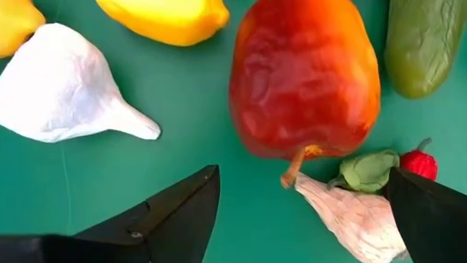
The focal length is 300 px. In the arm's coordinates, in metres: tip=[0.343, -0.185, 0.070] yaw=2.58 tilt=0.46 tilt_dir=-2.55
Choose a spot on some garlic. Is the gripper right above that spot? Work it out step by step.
Garlic: pixel (58, 102)
Spot straight below the gripper: (260, 168)
Offset right in the picture ≈ -0.095 m
Offset up in the picture ≈ 0.032 m
Picture right, in the arm's axes = (cos(yaw), sin(yaw)) = (cos(2.58), sin(2.58)) = (-0.846, 0.533)
Picture up, in the arm's axes = (-sin(yaw), cos(yaw)) = (-0.533, -0.846)
Move = offset right * picture right + offset up * picture up = -0.095 * (-0.846, 0.533) + 0.032 * (-0.533, -0.846) = (0.063, -0.078) m
Target = tip + move = (0.343, -0.185) + (0.063, -0.078) = (0.406, -0.263) m
Distance to move = sqrt(0.063^2 + (-0.078)^2) = 0.100 m
Lined up (within 0.02 m)? 0.100 >= 0.02, so no
